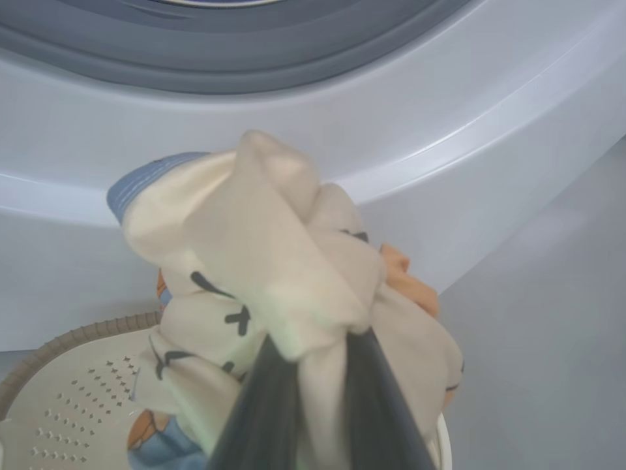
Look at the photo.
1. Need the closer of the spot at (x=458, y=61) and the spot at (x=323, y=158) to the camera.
The closer one is the spot at (x=458, y=61).
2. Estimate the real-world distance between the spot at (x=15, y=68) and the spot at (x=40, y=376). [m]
That's roughly 0.193 m.
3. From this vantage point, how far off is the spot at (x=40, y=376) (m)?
It's 0.211 m away.
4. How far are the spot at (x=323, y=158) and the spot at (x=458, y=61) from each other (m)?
It comes to 0.089 m.
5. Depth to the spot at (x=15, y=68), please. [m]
I'd say 0.124 m.
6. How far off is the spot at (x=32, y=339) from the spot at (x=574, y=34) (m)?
Best guess: 0.423 m.
